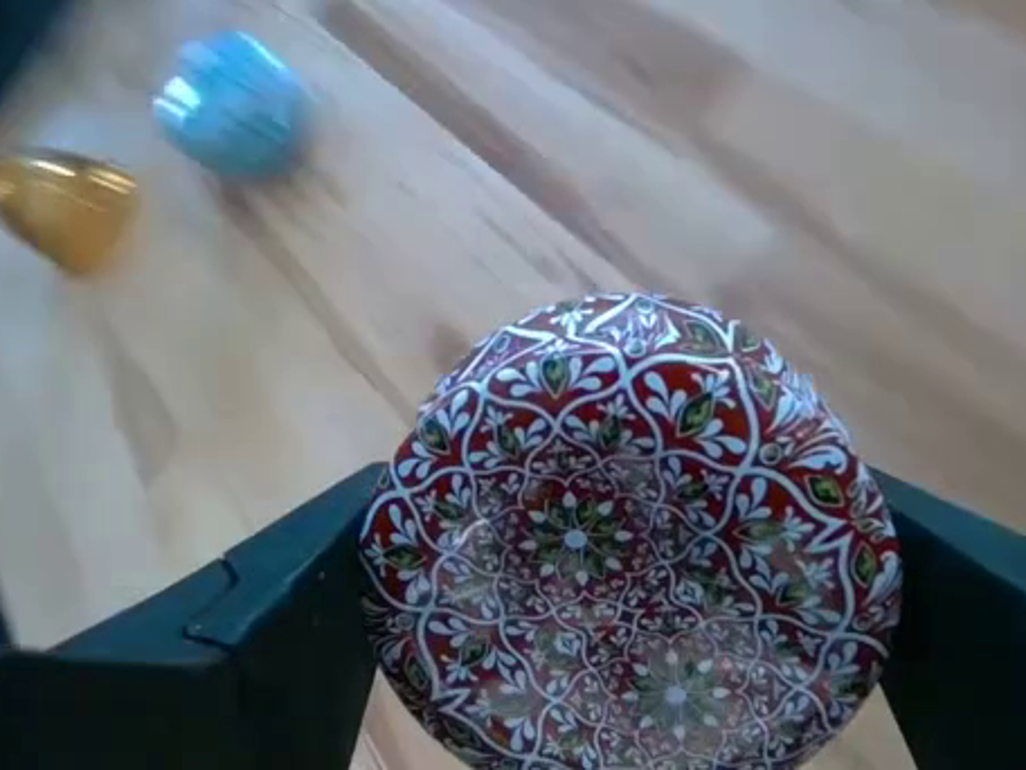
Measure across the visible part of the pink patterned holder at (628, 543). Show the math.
True size ≈ 5.8 cm
Edges: (363, 534), (891, 529)
Apparent size = √((891 − 363)² + (534 − 529)²) = 528 px
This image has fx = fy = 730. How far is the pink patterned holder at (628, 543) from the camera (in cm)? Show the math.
Distance from the camera = focal length × true size / apparent size = 730 × 5.8 / 528 = 8.0 cm
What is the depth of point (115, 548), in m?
0.328
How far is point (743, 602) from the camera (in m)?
0.078
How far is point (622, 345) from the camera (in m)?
0.076
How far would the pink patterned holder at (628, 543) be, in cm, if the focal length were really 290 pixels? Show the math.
Distance from the camera = focal length × true size / apparent size = 290 × 5.8 / 528 = 3.2 cm
